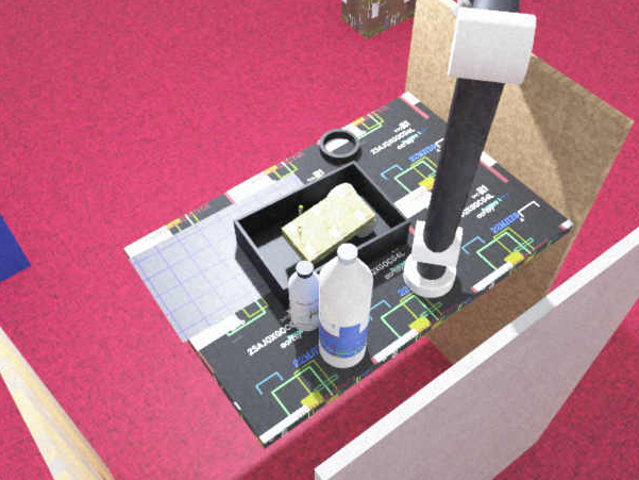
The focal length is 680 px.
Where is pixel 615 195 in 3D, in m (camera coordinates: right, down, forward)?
(1.162, -0.175, 2.731)

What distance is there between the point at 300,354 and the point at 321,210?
0.289 m

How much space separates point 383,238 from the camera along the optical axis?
1369mm

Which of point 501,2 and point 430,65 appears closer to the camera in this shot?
point 501,2

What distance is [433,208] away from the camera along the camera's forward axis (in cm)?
113.4

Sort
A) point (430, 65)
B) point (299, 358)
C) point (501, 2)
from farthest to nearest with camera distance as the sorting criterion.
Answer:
point (430, 65)
point (299, 358)
point (501, 2)

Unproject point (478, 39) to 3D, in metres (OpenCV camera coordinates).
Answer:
(0.176, -0.220, 0.761)

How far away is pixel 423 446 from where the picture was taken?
110.1cm

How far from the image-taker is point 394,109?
168.8 cm

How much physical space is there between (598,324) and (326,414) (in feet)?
3.460

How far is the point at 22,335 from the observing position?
2.354 metres

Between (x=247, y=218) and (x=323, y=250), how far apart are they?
7.24 inches

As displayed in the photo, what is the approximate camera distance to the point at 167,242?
1.446 meters

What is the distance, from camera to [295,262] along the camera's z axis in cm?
141.1

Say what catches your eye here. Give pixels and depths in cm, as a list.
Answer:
- bottle [343, 308]: 109.9 cm
- box [329, 225]: 135.1 cm

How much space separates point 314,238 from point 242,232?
147 millimetres

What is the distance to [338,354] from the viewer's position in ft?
4.040

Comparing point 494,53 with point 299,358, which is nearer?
point 494,53
